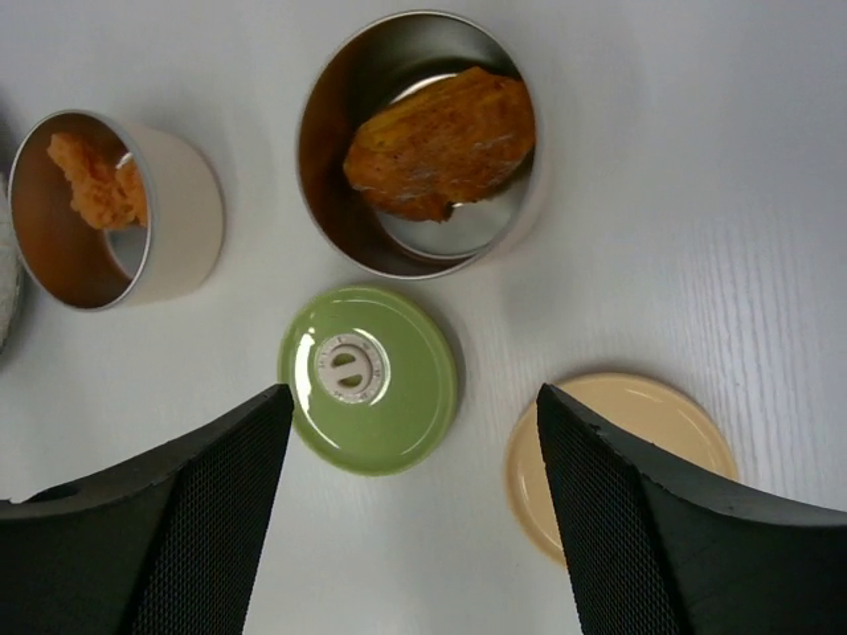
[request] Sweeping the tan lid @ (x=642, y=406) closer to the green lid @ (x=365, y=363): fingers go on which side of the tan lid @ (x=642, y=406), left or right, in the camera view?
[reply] Right.
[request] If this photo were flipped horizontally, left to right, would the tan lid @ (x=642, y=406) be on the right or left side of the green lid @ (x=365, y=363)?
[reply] Left.
